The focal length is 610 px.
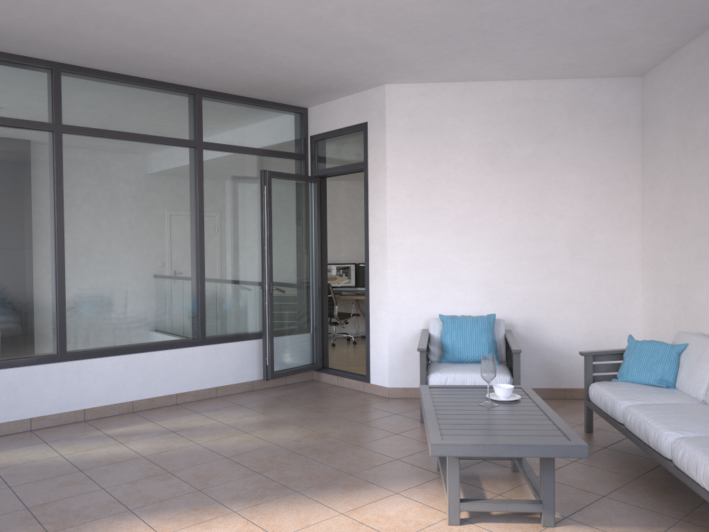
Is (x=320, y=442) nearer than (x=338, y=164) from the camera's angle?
Yes

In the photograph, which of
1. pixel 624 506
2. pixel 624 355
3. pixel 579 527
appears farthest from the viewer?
pixel 624 355

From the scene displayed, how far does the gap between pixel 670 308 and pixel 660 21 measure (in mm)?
2211

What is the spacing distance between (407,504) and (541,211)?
10.6 ft

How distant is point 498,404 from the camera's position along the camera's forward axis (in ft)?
11.6

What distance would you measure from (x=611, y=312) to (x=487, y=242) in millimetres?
1279

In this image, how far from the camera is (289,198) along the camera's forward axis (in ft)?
20.1

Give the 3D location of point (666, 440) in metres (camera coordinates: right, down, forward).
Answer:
(1.64, 0.92, 3.22)

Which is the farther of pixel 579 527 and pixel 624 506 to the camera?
pixel 624 506

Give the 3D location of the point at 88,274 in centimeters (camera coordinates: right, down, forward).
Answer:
(-221, 7, 509)

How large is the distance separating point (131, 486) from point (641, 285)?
449 cm

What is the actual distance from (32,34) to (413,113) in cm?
310

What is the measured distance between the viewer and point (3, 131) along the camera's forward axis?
4.67m

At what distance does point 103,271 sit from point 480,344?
3224 mm

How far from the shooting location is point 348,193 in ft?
34.6

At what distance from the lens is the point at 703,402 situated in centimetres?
386

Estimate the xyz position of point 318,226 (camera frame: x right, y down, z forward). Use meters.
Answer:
(-0.38, -0.41, 6.40)

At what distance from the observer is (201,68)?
16.7ft

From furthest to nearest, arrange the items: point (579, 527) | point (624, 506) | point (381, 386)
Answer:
point (381, 386) > point (624, 506) > point (579, 527)

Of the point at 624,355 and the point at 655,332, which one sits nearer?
the point at 624,355

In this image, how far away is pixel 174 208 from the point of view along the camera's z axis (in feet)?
18.3

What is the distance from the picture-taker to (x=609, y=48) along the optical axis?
473 centimetres

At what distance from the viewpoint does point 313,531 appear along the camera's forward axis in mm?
2979
